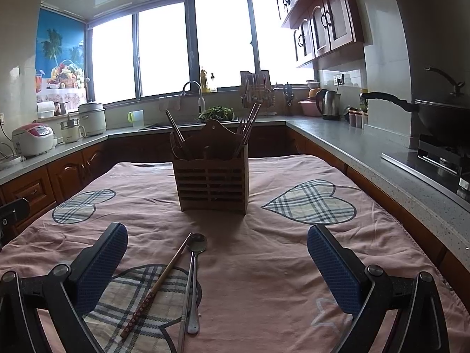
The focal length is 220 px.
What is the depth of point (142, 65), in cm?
221.6
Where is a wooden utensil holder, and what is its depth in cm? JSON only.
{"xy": [206, 184], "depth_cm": 43.1}
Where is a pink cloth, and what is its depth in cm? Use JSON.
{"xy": [270, 317], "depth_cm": 18.9}
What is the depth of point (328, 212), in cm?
37.3
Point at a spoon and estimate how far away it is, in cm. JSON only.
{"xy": [198, 243], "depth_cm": 33.1}
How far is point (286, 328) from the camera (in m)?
0.170
